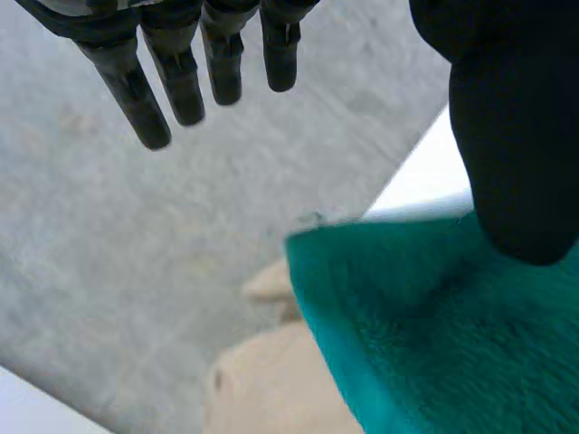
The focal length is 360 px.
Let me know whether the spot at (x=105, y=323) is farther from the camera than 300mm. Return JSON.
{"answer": true}
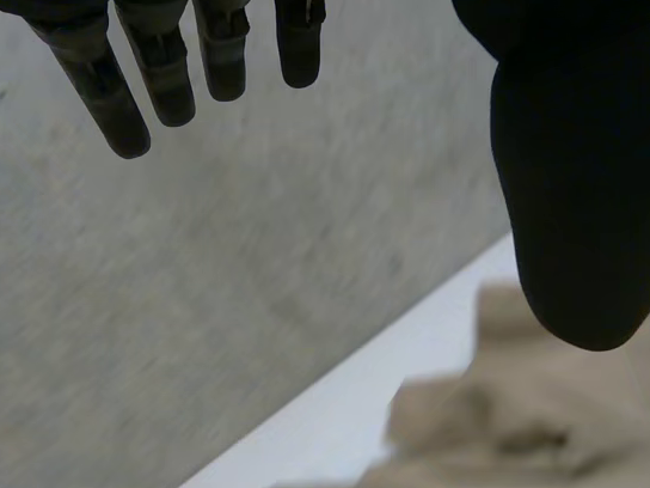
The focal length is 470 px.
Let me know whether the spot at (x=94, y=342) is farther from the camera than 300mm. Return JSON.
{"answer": true}
